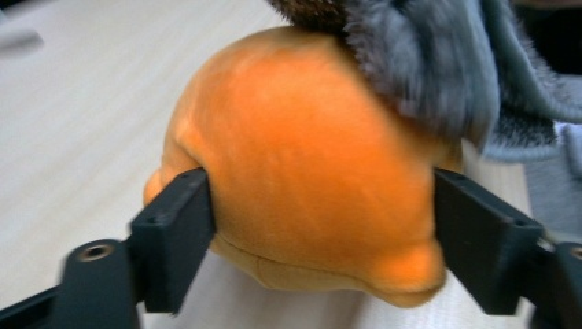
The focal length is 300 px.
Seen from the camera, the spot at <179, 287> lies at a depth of 69 mm.
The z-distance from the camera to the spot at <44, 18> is 385 mm.
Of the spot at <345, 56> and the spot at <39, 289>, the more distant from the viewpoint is the spot at <39, 289>.
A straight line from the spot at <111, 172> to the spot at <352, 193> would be 201 mm long.
